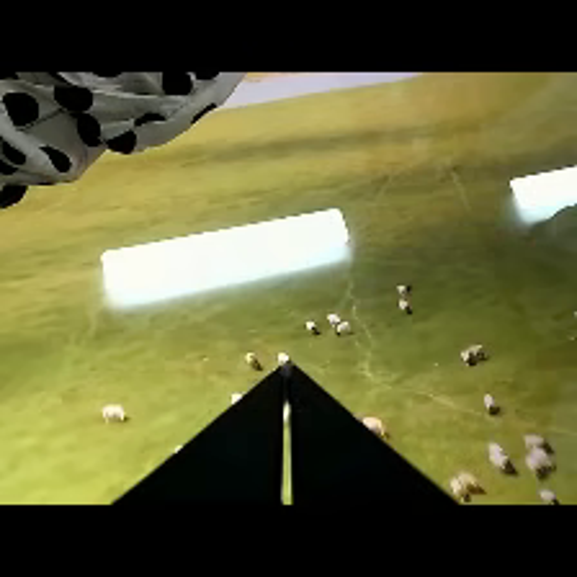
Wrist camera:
[request] Depth of pixel (361, 439) from the viewer?
A) 11.0 inches
B) 50.7 inches
C) 5.1 inches
D) 23.6 inches
[reply] C
[request] Need depth of pixel (323, 434) from the camera.
A) 1.9 inches
B) 5.2 inches
C) 3.1 inches
[reply] B
[request] I'd like the distance from the camera to pixel (315, 395).
A) 3.9 inches
B) 2.6 inches
C) 5.9 inches
D) 8.9 inches
[reply] C
